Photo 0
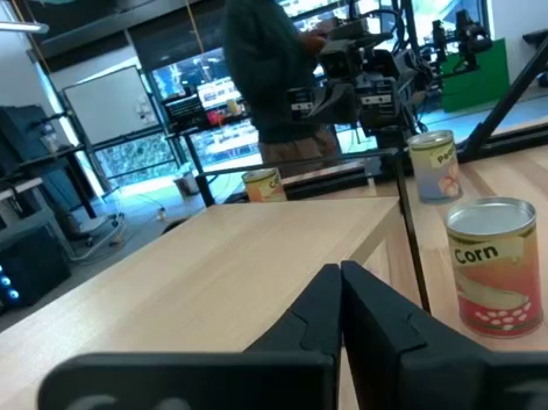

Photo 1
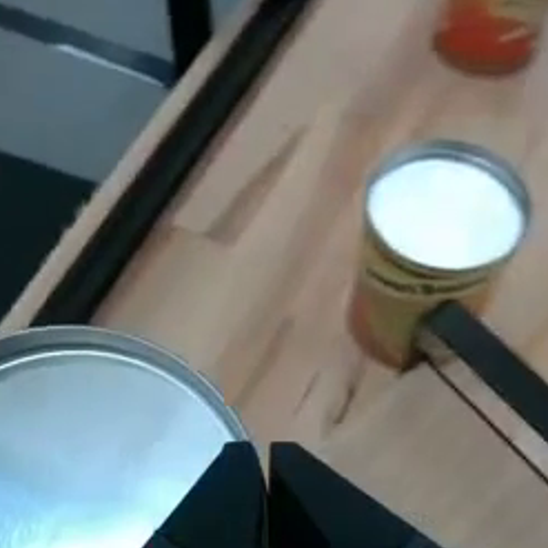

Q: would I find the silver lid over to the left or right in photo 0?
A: right
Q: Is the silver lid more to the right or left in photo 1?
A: right
